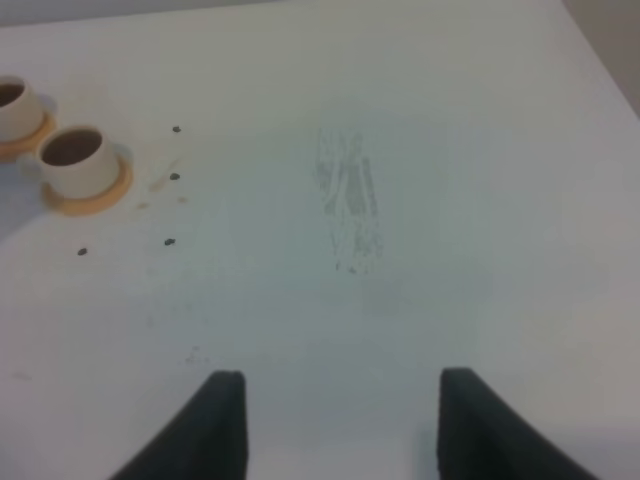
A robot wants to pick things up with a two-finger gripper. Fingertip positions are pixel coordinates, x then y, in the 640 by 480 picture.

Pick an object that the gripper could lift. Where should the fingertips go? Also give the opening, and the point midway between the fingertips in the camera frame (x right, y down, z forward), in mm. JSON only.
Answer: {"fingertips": [[34, 191], [129, 154]], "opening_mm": 79, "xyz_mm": [-196, -56, 504]}

